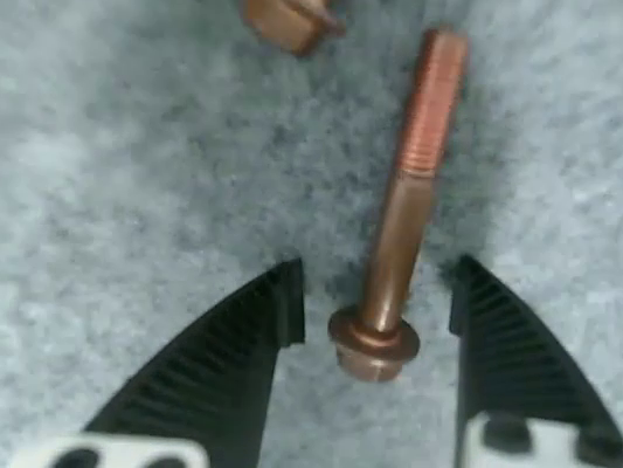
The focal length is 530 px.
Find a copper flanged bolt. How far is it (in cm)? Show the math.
Pixel: (374, 339)
Edge pixels: (366, 380), (419, 58)
Size in pixels = sqrt((419 - 366)^2 + (380 - 58)^2) = 326 px
True size ≈ 6.8 cm
Distance = focal length * true size / size in pixels = 530 * 6.8 / 326 = 11.1 cm
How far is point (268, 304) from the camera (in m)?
0.107
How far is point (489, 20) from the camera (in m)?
0.103
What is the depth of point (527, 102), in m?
0.109
